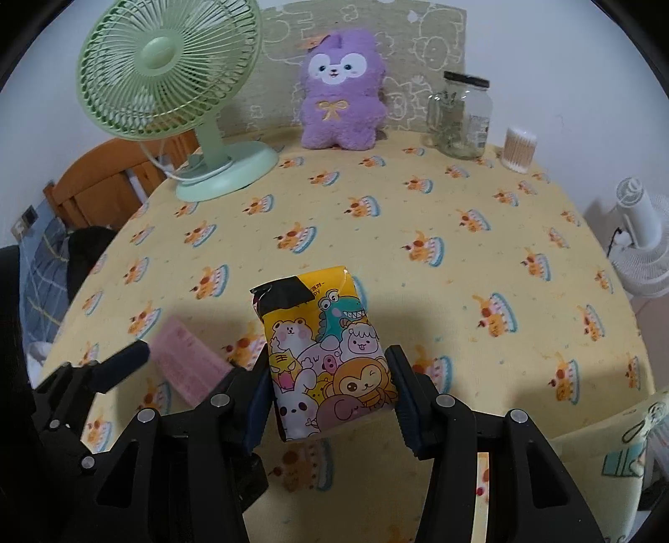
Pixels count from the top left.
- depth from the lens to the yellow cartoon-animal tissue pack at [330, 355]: 9.8 cm.
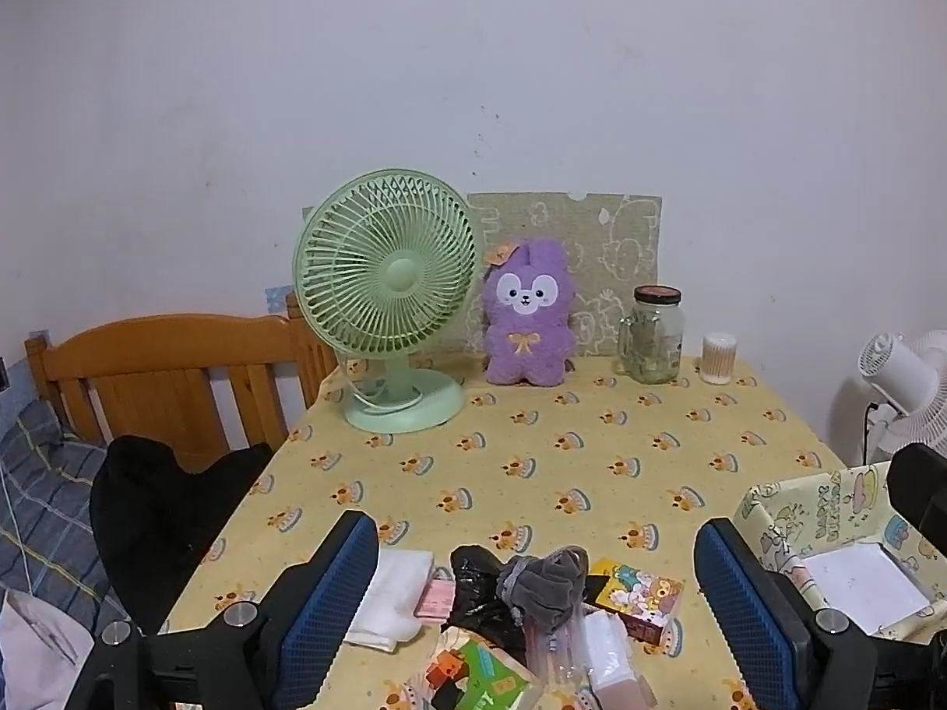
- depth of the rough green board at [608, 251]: 75.0 cm.
